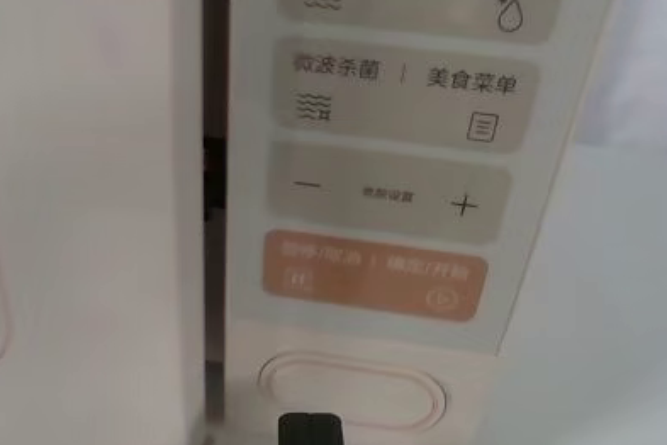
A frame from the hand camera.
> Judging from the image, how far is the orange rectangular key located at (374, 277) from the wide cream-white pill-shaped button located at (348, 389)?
0.045 meters
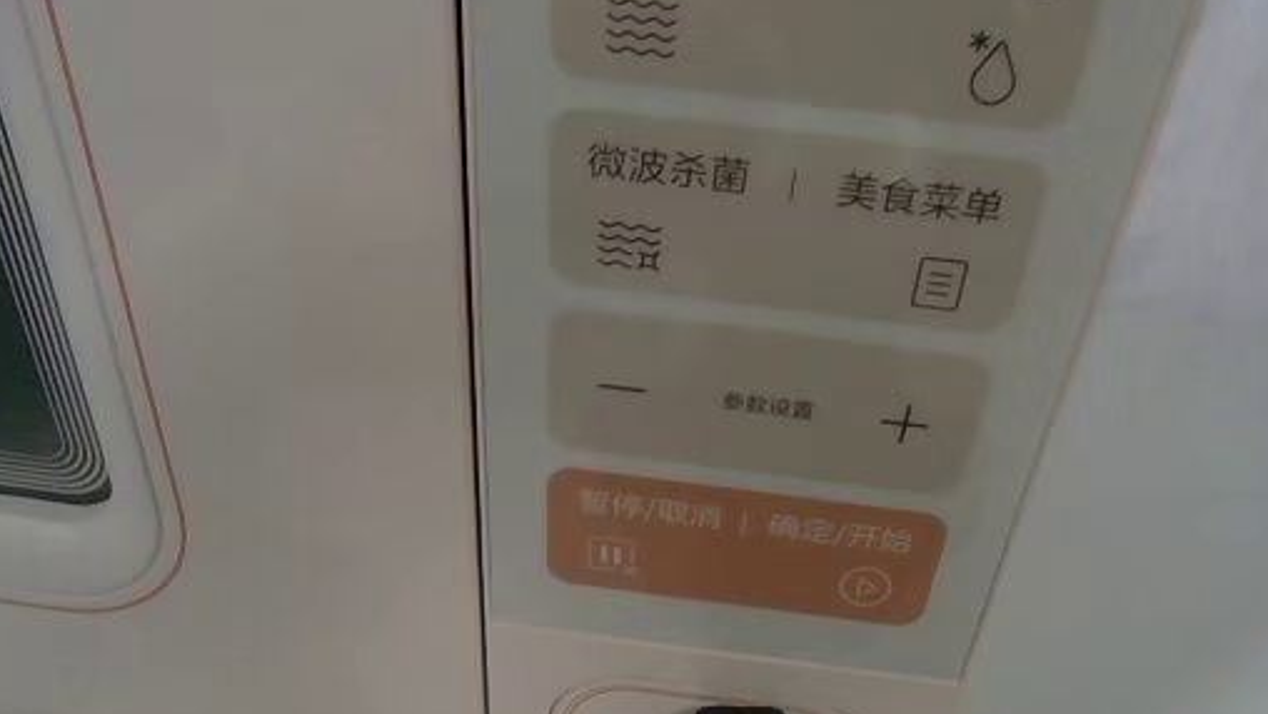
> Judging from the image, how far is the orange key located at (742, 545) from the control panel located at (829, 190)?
0.057 meters
